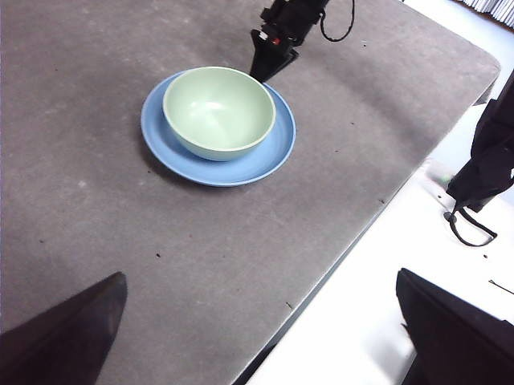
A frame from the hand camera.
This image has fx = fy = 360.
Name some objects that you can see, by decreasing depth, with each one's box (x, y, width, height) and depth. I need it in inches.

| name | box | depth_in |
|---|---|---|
| light green bowl | [163, 67, 112, 94] | 21.2 |
| blue plate | [141, 73, 155, 114] | 20.3 |

